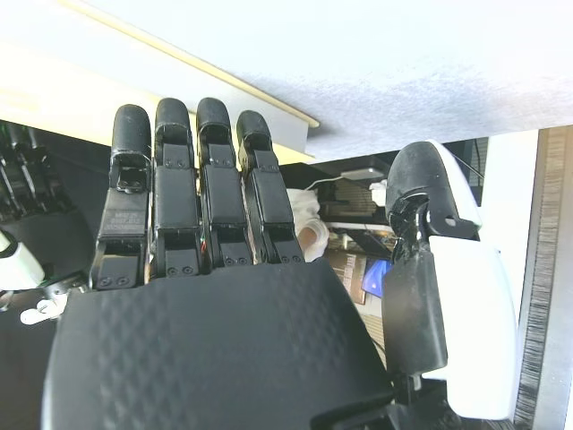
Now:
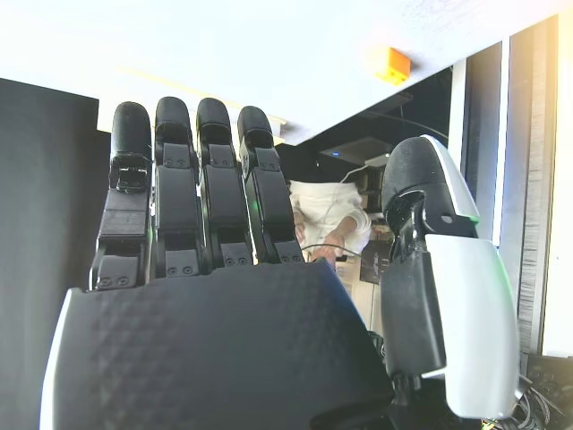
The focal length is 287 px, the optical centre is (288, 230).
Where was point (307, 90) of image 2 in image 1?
[426, 91]
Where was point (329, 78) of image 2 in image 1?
[497, 78]
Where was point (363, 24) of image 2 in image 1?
out of view
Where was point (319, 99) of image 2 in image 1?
[427, 111]
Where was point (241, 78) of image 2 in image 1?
[304, 40]
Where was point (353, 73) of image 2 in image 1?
[559, 78]
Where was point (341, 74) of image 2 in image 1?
[532, 76]
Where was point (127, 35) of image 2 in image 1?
out of view
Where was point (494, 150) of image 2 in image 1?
out of view
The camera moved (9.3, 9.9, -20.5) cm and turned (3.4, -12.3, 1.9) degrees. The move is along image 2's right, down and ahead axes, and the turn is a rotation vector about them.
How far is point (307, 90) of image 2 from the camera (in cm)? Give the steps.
Same point in image 1: (426, 91)
Lens distortion: small
With the camera's turn undone = (426, 91) rotated by (-3.4, 12.3, -1.9) degrees = (501, 88)
Shift in x = 501 − 307 = 194 px
Pixels from centre = 501 − 288 = 213 px
Depth = (focal length × move right − pixels from centre × move ahead) / shift = (287 × 9.3 − 213 × (-20.5)) / 194 = (2669.1 − (-4366.5)) / 194 = 7035.6 / 194 = 36.3 cm
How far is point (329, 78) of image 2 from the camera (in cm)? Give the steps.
Same point in image 1: (497, 78)
Lens distortion: too large to triangulate
Depth ≈ 33.0 cm
